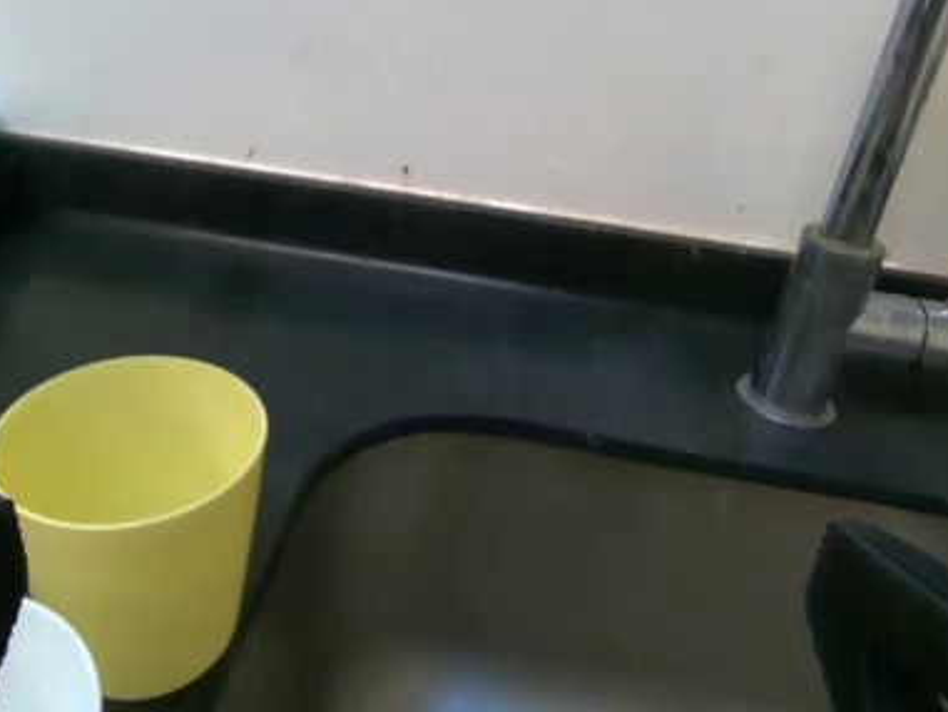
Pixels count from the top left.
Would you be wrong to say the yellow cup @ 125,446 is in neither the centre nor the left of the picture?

yes

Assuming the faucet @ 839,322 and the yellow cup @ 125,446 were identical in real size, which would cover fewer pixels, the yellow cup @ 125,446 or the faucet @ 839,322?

the faucet

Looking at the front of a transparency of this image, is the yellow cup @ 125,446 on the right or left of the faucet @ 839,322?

left

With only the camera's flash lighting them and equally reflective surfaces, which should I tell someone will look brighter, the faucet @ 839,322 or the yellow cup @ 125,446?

the yellow cup

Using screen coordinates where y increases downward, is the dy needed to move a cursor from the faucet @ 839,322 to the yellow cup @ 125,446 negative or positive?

positive

